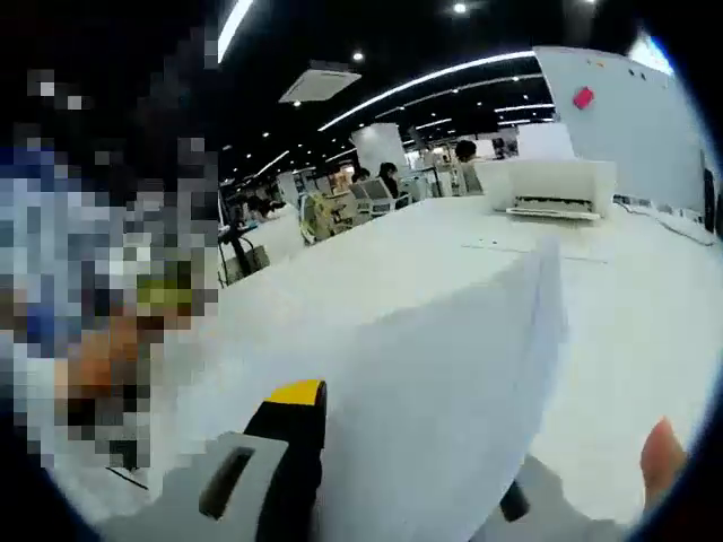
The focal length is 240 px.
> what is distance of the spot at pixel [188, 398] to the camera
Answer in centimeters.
19.3 cm
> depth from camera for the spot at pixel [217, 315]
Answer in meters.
0.402 m
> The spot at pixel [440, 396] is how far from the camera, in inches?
6.1 in
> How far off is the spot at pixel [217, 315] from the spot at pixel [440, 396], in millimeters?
422 mm
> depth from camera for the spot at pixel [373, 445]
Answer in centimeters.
13.0 cm
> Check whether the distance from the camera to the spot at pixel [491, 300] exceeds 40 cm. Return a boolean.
False
